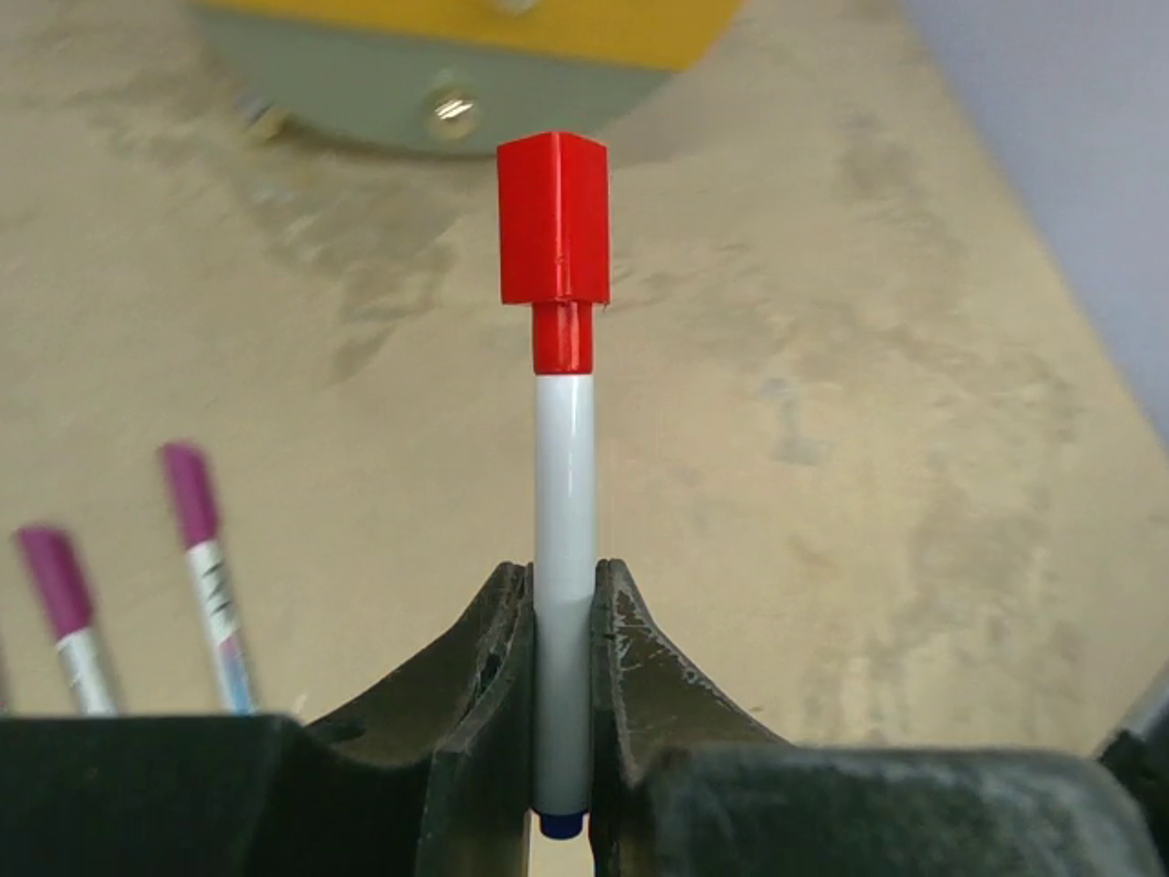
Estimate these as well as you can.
Operator: Sweeping the red cap at 552,165 away from the magenta cap at 42,539 means moving it which way in the image, left or right?
Robot: Right.
Operator: Moving leftward in the image from the red cap at 552,165, is the gripper heading away from or toward the magenta cap at 42,539?
Robot: Toward.
